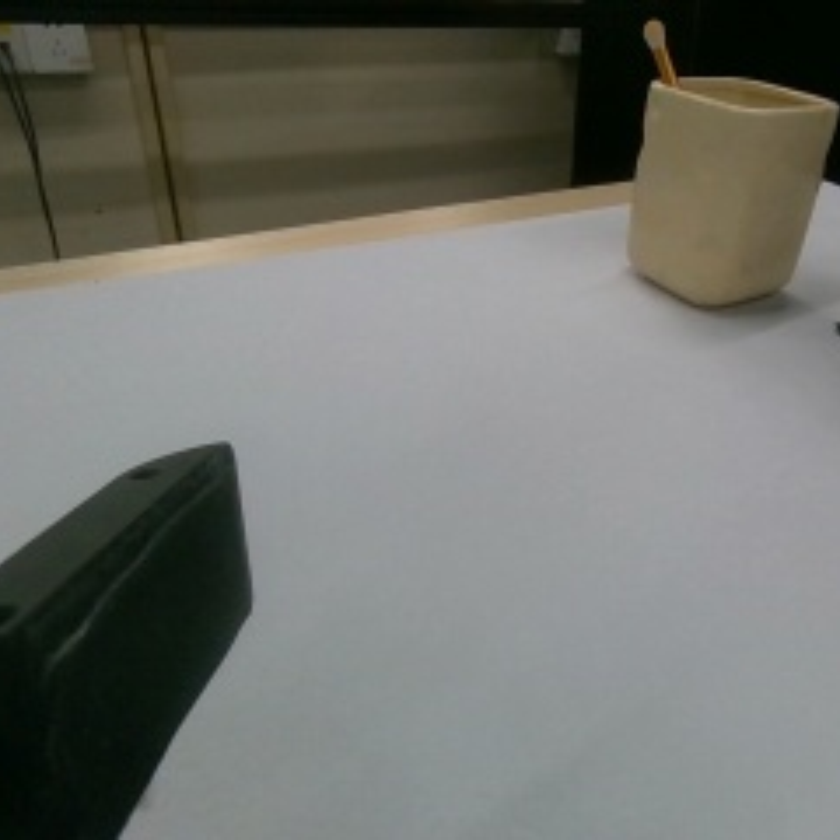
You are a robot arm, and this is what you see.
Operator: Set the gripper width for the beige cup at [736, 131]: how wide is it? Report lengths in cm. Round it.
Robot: 10 cm
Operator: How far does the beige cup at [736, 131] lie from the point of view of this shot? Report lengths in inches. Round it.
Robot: 15 in
